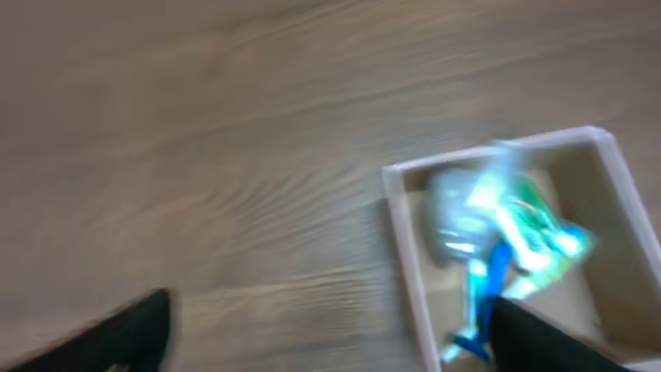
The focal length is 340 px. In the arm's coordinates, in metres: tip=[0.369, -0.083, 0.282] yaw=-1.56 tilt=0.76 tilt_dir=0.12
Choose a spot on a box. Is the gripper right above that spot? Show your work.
Box: pixel (602, 304)
Going straight down, the gripper lands at: (357, 294)
Offset right in the picture ≈ 0.240 m
Offset up in the picture ≈ -0.008 m
Picture right, in the arm's axes = (cos(yaw), sin(yaw)) = (cos(-1.56), sin(-1.56)) = (0.011, -1.000)
Picture up, in the arm's axes = (-sin(yaw), cos(yaw)) = (1.000, 0.011)
Move = offset right × picture right + offset up × picture up = 0.240 × (0.011, -1.000) + (-0.008) × (1.000, 0.011) = (-0.005, -0.240) m
Goal = tip + move = (0.369, -0.083) + (-0.005, -0.240) = (0.364, -0.323) m
Distance to move = √((-0.005)² + (-0.240)²) = 0.240 m
Lined up (within 0.02 m)? 0.240 ≥ 0.02, so no
